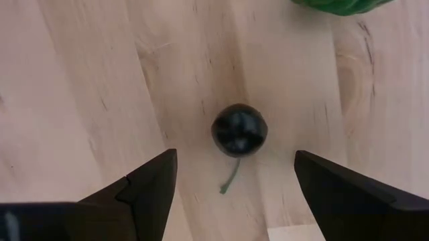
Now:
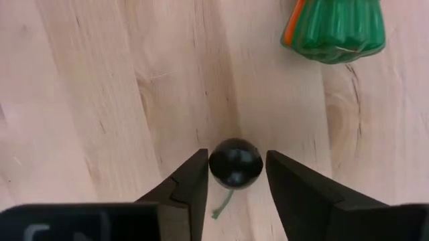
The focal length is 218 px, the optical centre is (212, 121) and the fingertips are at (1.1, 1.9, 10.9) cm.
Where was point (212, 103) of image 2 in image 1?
[217, 72]
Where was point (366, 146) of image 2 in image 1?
[380, 108]
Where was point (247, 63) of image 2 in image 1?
[253, 27]
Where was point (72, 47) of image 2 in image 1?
[69, 21]
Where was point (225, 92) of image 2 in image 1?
[231, 59]
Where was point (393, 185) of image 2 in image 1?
[409, 148]
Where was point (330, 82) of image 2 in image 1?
[341, 42]
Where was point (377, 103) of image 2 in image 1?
[392, 62]
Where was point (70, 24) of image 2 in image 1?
out of view
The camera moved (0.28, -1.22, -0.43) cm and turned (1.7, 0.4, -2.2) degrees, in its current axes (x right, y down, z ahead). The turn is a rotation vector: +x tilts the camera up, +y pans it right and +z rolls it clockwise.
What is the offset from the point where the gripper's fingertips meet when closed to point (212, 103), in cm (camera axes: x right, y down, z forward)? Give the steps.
Same point in image 1: (217, 72)
Lens distortion: small
Without the rotation = (217, 72) rotated by (-1.7, -0.4, 2.2) degrees = (217, 79)
Shift in y = 79 - 103 = -24 px
Pixels from centre = 79 - 121 = -42 px
Depth = (focal length × move down - pixels from centre × move ahead) / shift = (218 × (-1.22) - (-42) × (-0.43)) / (-24) = (-265.96 - 18.06) / (-24) = -284.02 / (-24) = 11.8 cm
Right of the camera = (x - centre x) × depth / focal length = (212 - 212) × 11.8 / 218 = 0.0 cm
Down from the camera = (y - centre y) × depth / focal length = (103 - 121) × 11.8 / 218 = -1.0 cm
From the fingertips = (right, down, depth) - fingertips = (0.0, -1.0, 11.8) - (1.1, 1.9, 10.9) = (-1.1, -2.9, 0.9) cm
Between the fingers? no
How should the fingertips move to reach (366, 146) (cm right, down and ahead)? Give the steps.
Same point in image 1: (380, 108)
Lens distortion: small
Without the rotation = (380, 108) rotated by (-1.7, -0.4, 2.2) degrees = (378, 121)
Shift in y = 121 - 146 = -25 px
Pixels from centre = 121 - 121 = 0 px
Depth = (focal length × move down - pixels from centre × move ahead) / shift = (218 × (-1.22) - 0 × (-0.43)) / (-25) = (-265.96 - 0) / (-25) = -265.96 / (-25) = 10.6 cm
Right of the camera = (x - centre x) × depth / focal length = (366 - 212) × 10.6 / 218 = 7.5 cm
Down from the camera = (y - centre y) × depth / focal length = (146 - 121) × 10.6 / 218 = 1.2 cm
From the fingertips = (right, down, depth) - fingertips = (7.5, 1.2, 10.6) - (1.1, 1.9, 10.9) = (6.4, -0.7, -0.3) cm
Between the fingers? no
